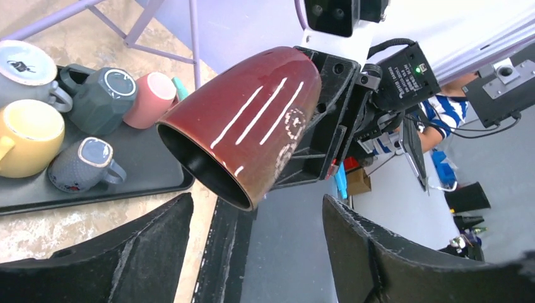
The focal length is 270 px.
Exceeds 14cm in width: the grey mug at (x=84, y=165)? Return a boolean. False
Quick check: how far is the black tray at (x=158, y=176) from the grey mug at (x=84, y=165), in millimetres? I'd say 175mm.
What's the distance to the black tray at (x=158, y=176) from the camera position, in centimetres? 53.9cm, roughly.
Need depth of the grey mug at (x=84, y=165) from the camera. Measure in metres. I'd say 0.369m.
